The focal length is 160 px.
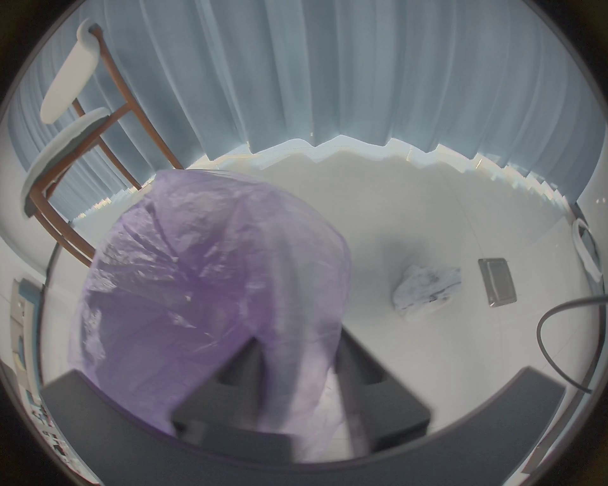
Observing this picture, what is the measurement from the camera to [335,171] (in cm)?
48.2

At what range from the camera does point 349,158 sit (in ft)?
1.685

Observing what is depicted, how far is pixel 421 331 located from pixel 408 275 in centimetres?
10.8

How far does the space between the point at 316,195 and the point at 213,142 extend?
47.4cm

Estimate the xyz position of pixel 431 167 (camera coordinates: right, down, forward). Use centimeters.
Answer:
(44.5, -26.4, 44.7)

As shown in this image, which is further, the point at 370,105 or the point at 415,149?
the point at 415,149

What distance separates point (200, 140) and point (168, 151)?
12.8 centimetres

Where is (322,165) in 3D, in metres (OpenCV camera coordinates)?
(0.063, -0.259, 0.510)

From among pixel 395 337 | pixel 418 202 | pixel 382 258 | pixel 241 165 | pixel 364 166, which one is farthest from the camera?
pixel 241 165

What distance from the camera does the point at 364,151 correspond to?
20.83 inches

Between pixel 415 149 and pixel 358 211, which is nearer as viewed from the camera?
pixel 358 211

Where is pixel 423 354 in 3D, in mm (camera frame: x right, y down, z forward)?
(210, 194, 212)

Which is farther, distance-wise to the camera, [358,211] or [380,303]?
[358,211]

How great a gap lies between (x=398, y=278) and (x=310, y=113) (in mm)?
509

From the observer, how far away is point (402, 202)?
15.13 inches

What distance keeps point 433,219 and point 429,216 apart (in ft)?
0.040

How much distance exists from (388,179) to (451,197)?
0.658 feet

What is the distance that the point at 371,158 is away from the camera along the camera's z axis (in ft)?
1.634

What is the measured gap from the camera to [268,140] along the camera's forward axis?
531 mm

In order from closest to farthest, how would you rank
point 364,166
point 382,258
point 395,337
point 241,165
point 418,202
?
1. point 395,337
2. point 382,258
3. point 418,202
4. point 364,166
5. point 241,165

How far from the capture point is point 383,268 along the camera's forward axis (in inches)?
12.07

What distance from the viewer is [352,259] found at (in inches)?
12.89

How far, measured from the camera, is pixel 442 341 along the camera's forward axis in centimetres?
21.4
